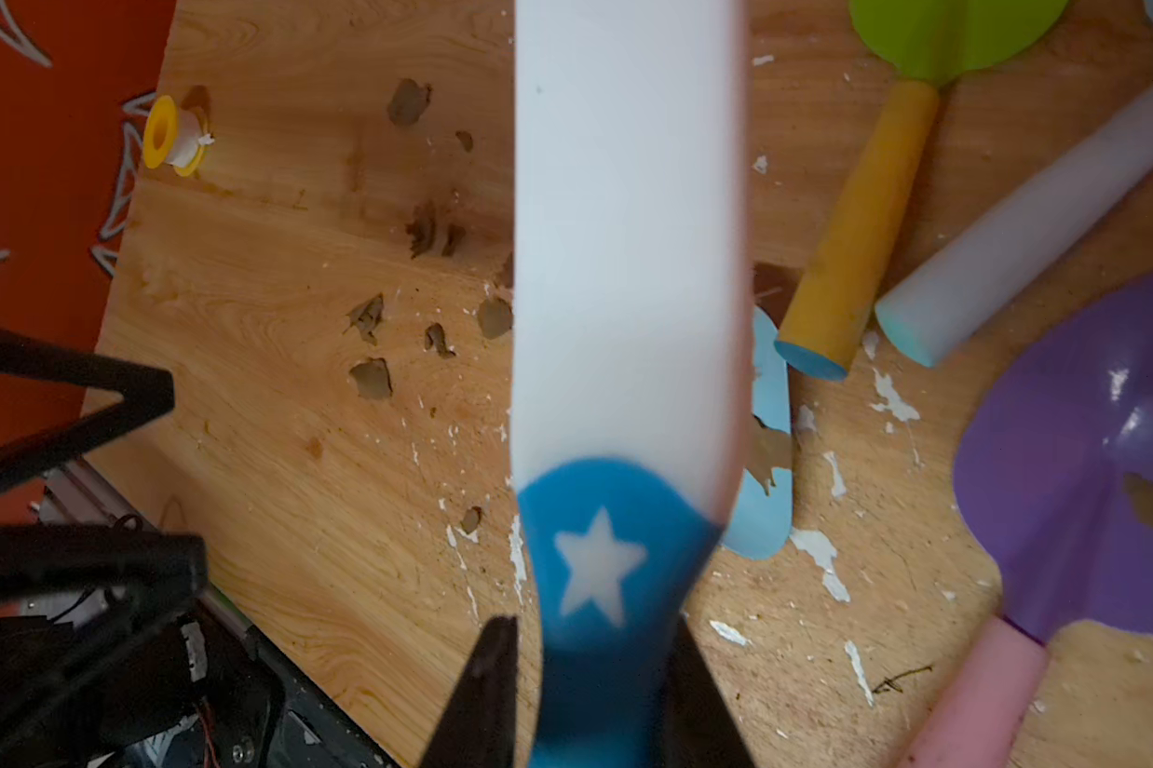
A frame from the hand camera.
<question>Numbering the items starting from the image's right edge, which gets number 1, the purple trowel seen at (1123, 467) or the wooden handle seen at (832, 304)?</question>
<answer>The purple trowel</answer>
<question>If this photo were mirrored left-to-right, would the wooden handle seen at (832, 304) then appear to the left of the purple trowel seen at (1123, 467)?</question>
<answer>No</answer>
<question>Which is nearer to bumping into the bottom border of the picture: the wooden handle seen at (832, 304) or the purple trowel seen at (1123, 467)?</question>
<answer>The purple trowel</answer>
